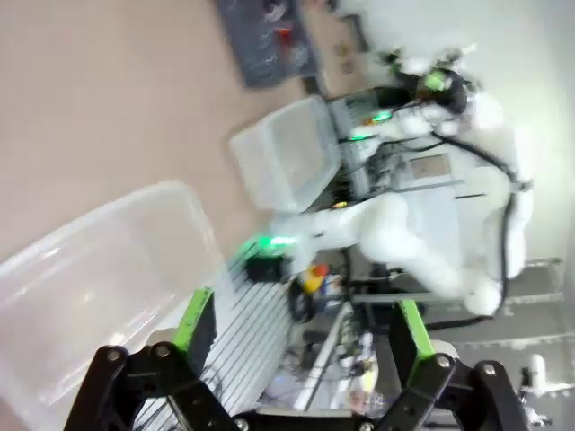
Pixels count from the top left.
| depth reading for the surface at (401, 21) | 2.631 m |
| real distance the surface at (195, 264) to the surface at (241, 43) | 0.486 m |
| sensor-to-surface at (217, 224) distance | 0.599 m |
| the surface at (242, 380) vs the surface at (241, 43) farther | the surface at (242, 380) |
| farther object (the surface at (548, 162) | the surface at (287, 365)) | the surface at (548, 162) |
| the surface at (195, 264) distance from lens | 0.539 m |
